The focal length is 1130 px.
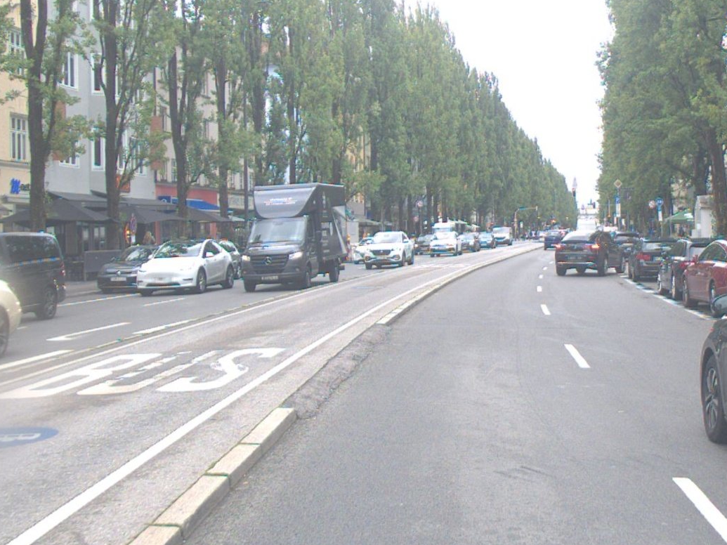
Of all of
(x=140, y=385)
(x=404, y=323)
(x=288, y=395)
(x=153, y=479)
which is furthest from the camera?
(x=404, y=323)

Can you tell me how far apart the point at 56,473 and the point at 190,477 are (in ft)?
3.29

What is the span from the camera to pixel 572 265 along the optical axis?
41.2 metres

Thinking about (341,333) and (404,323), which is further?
(404,323)

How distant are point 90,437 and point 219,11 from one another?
49491mm

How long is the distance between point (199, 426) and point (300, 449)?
3.47 ft

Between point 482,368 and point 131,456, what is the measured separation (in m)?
6.14

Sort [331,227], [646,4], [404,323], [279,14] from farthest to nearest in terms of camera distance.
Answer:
[279,14] > [646,4] > [331,227] > [404,323]

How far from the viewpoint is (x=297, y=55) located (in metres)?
78.1

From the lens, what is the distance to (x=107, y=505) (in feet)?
20.4

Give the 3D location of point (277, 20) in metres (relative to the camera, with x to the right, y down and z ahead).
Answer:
(-5.33, -14.91, 70.53)

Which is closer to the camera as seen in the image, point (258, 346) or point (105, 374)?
point (105, 374)

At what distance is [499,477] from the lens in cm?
712

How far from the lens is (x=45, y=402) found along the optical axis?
10849 mm

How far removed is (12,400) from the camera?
11.2m

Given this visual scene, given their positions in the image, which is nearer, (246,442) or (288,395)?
(246,442)

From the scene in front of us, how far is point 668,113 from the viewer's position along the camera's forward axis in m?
52.1

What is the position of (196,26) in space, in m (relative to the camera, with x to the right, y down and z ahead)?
(-8.18, -11.57, 56.37)

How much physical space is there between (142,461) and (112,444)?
926 mm

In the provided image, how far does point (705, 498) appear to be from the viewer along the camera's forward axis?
661 cm

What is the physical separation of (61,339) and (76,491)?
1417 centimetres

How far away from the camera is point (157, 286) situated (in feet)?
115

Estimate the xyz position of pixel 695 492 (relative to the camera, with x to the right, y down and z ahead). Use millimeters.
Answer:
(1997, 1266, 6731)
